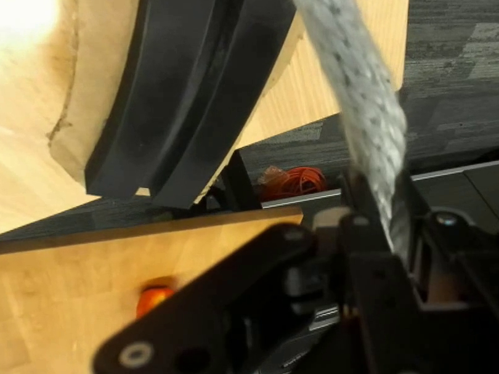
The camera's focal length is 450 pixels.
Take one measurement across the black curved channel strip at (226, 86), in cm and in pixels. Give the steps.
Actual span ≈ 3.0 cm
Edges: (204, 77), (257, 100)
Span in the image = √((257 - 204)² + (100 - 77)²) = 58 px
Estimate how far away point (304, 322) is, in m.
0.122
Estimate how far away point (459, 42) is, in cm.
159.9
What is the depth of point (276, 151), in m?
1.718
